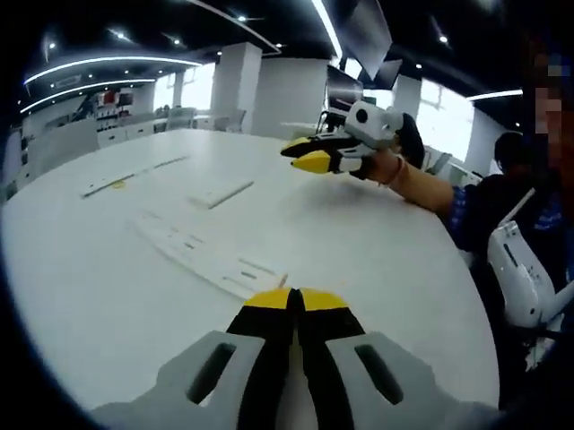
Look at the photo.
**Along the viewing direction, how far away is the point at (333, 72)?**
About 29.2 inches

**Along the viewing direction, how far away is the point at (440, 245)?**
About 9.1 inches

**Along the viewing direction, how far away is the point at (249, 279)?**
About 6.1 inches

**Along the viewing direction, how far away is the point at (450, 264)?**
About 7.6 inches

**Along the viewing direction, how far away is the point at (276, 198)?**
About 12.0 inches

